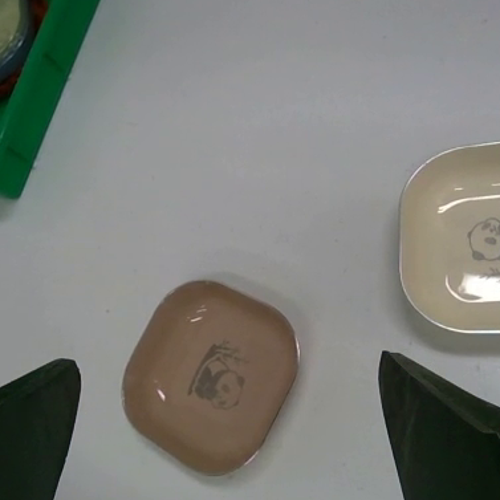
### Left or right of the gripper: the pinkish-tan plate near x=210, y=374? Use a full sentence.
For alignment with the pinkish-tan plate near x=210, y=374, the direction of travel is left.

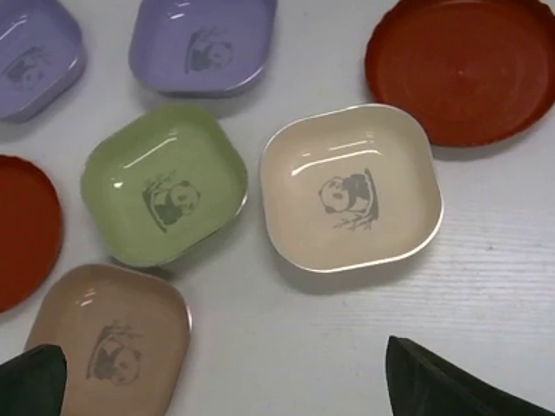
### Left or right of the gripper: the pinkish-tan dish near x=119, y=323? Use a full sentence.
For alignment with the pinkish-tan dish near x=119, y=323, the direction of travel is left.

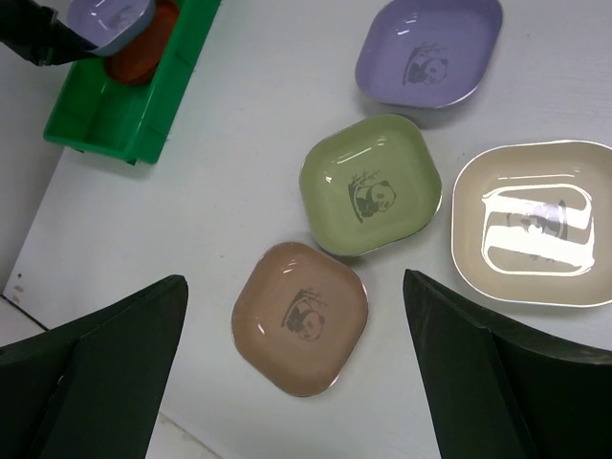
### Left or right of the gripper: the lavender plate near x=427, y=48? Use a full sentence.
For alignment with the lavender plate near x=427, y=48, the direction of travel is right.

